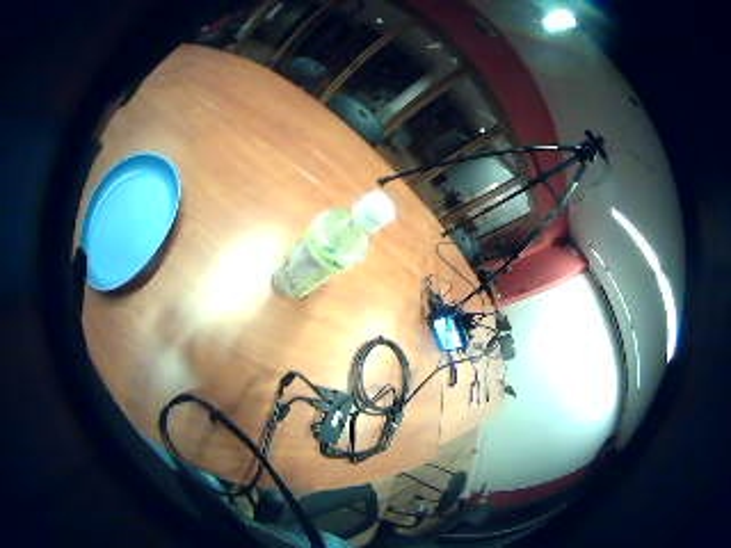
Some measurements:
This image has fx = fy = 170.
Camera distance of the point at column 336, row 183? (Unit: cm)
48.8 cm.
Please report the distance between the lens and the point at column 282, row 325. (Unit: cm)
24.0 cm.
Judge whether the point at column 300, row 414 lies more than 10 cm away from the camera.
Yes.
Work out how far the point at column 346, row 307 is from the camera's viewpoint. (Unit: cm)
34.2 cm.
Check which of the point at column 394, row 284 and the point at column 229, row 270 is farther from the camera.
The point at column 394, row 284.
